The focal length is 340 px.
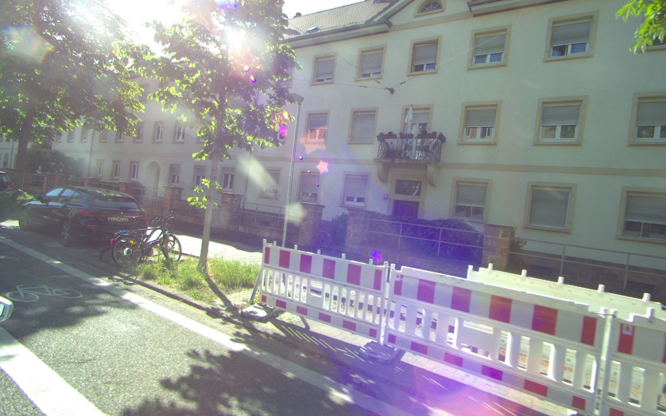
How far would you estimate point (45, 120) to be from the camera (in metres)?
13.8

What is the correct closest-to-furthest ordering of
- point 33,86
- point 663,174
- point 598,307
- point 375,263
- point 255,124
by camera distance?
point 598,307
point 255,124
point 375,263
point 663,174
point 33,86

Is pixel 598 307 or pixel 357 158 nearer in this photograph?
pixel 598 307

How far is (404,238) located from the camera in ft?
30.8

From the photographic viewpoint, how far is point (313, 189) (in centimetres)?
1802

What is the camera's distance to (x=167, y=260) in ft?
25.1

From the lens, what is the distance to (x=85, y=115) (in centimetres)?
1265

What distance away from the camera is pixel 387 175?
15.6 meters

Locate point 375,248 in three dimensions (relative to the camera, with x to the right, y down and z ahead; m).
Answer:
(1.09, 0.80, 9.18)

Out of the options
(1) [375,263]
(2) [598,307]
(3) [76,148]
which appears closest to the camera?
(2) [598,307]

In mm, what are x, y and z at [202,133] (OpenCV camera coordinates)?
(-2933, -1802, 7615)

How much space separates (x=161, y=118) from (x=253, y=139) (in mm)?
21937

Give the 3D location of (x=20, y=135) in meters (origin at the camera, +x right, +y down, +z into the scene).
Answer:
(-11.65, -2.91, 12.68)

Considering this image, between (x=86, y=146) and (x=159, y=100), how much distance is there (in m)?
30.9

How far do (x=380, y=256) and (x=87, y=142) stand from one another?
33.2 meters

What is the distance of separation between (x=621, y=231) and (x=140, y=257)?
46.4 feet

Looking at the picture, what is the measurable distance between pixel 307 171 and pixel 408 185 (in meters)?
5.28

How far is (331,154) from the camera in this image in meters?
17.4

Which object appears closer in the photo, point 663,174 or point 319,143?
point 663,174

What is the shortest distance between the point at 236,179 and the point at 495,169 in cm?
1436

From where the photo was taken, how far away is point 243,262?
8.15 metres

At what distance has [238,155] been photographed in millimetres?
20838

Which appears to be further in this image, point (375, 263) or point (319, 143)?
point (319, 143)
